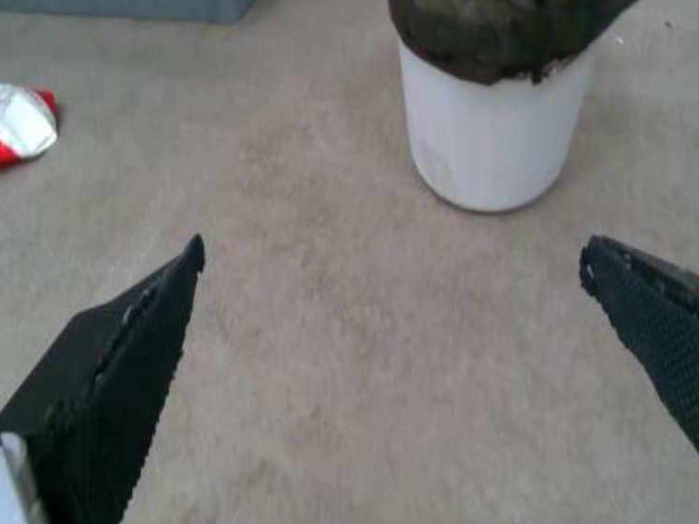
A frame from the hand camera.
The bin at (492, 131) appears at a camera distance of 0.488 m.
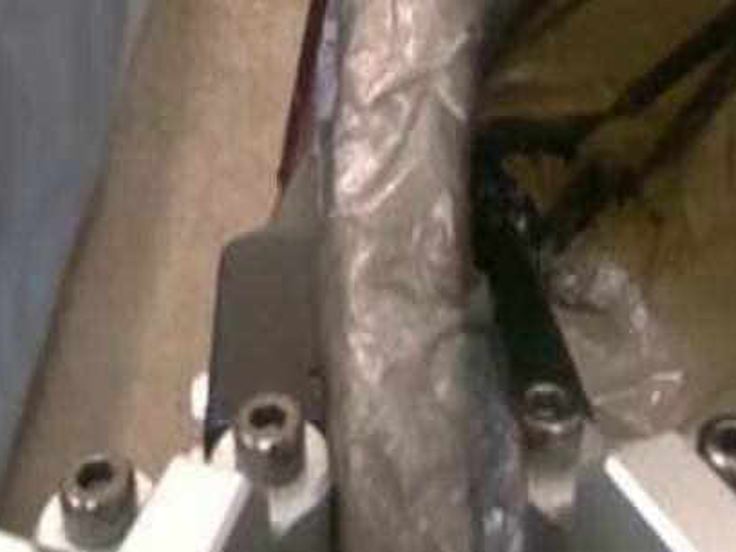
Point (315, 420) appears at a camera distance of 0.104 m.
